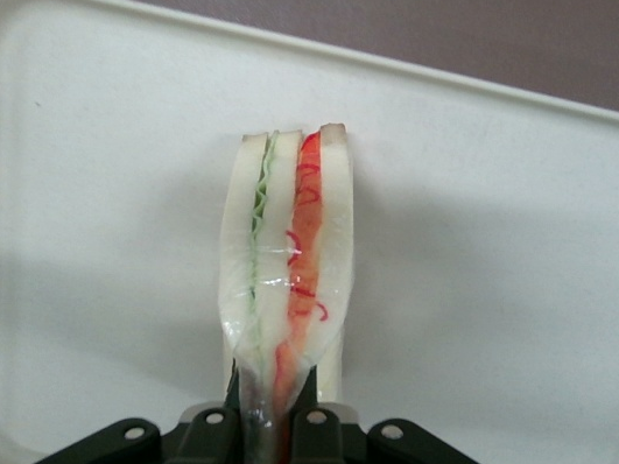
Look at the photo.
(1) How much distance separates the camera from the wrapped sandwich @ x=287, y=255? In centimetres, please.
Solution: 14.3 centimeters
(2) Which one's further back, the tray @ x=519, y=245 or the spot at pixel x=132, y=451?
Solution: the tray @ x=519, y=245
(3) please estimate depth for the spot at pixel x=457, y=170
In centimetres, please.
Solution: 21.6 centimeters
